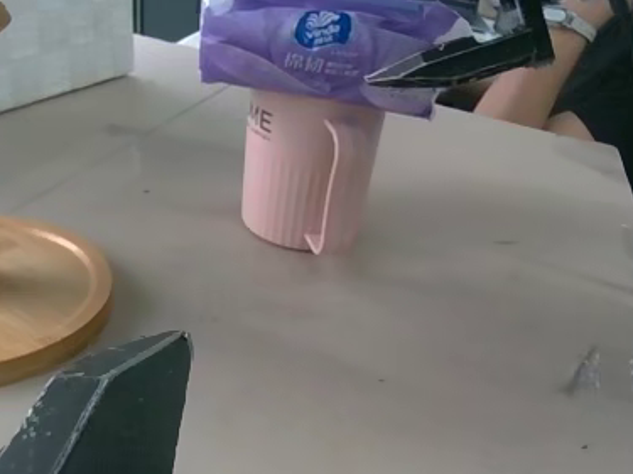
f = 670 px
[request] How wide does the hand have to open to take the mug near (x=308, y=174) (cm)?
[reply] It measures about 7.4 centimetres.
